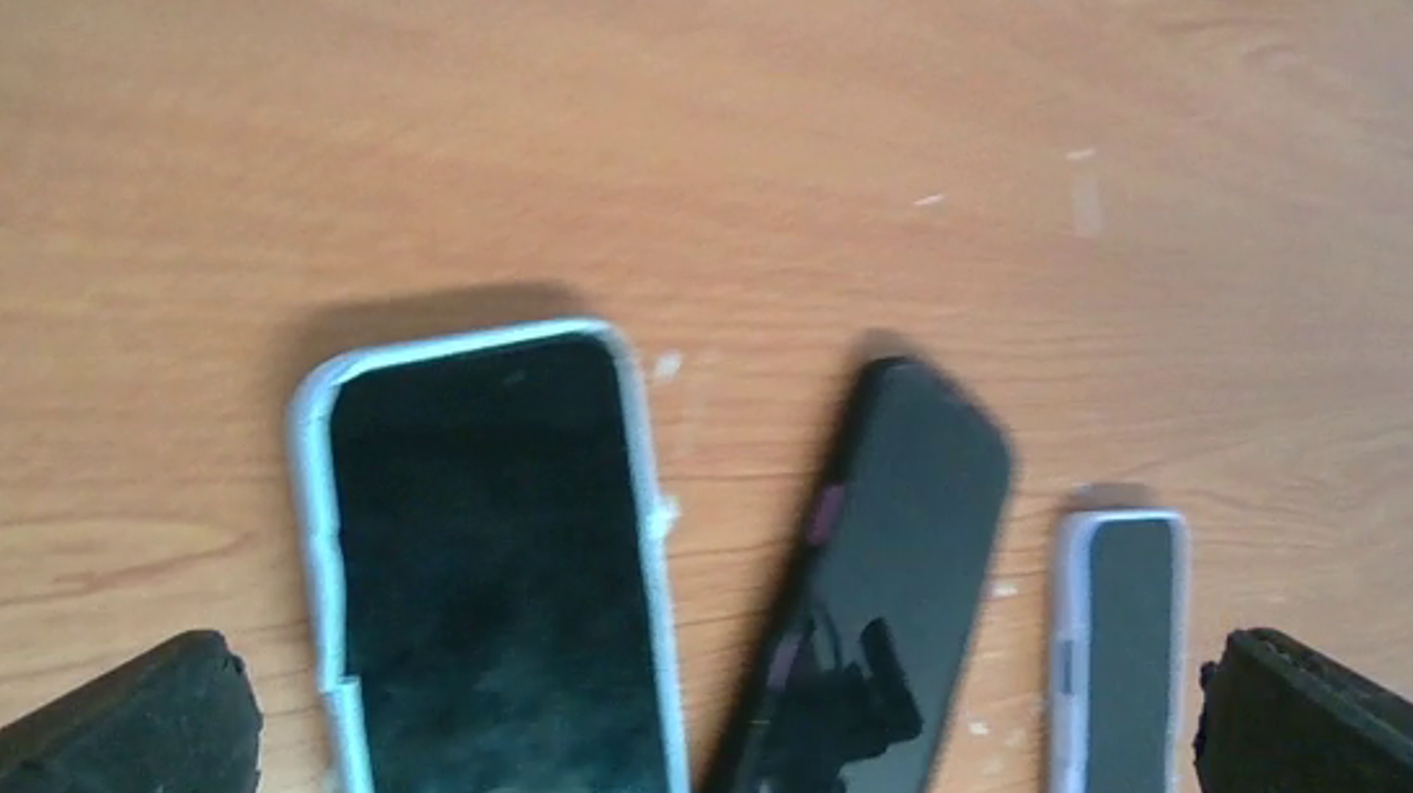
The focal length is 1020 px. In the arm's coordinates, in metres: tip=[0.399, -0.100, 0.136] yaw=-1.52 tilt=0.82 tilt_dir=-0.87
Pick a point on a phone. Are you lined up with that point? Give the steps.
Phone: pixel (814, 791)
Going straight down, the gripper lands at: (295, 517)
Error right in the picture ≈ 0.134 m
Error up in the picture ≈ -0.088 m
Picture right, in the arm's axes = (cos(yaw), sin(yaw)) = (cos(-1.52), sin(-1.52)) = (0.051, -0.999)
Picture up, in the arm's axes = (-sin(yaw), cos(yaw)) = (0.999, 0.051)
Move = error right · picture right + error up · picture up = 0.134 · (0.051, -0.999) + (-0.088) · (0.999, 0.051) = (-0.081, -0.138) m
New position = tip + move = (0.399, -0.100) + (-0.081, -0.138) = (0.318, -0.238) m
Distance to move = √((-0.081)² + (-0.138)²) = 0.160 m
Lined up (within 0.02 m)? 0.160 ≥ 0.02, so no
